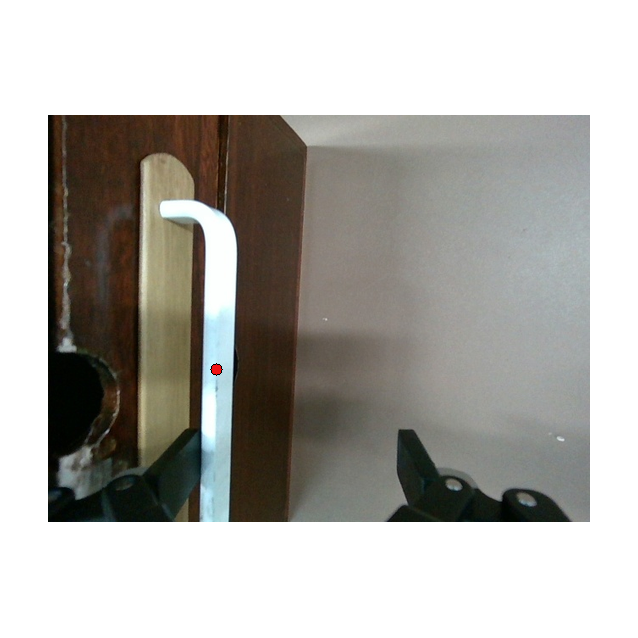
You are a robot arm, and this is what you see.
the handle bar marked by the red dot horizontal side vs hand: left
